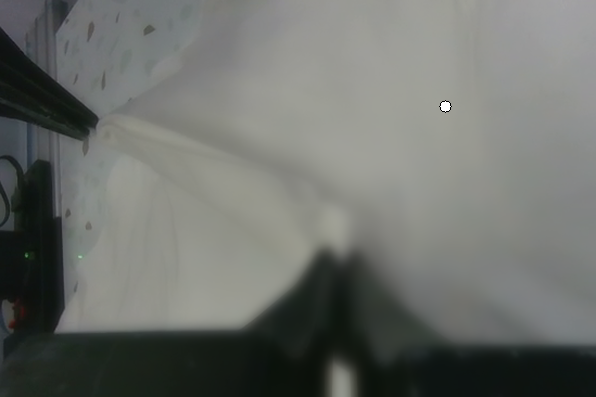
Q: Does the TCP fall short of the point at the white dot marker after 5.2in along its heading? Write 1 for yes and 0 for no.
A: 0
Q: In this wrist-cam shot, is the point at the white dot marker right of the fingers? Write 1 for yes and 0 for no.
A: 1
